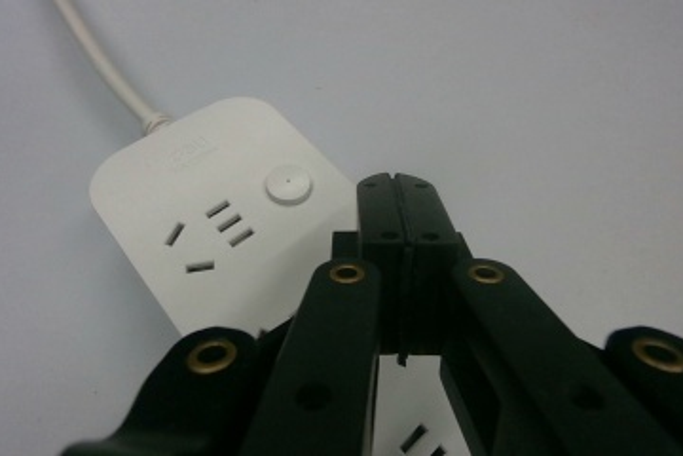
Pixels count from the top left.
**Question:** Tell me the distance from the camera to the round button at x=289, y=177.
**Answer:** approx. 133 mm

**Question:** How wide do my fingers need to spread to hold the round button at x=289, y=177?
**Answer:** approx. 14 mm

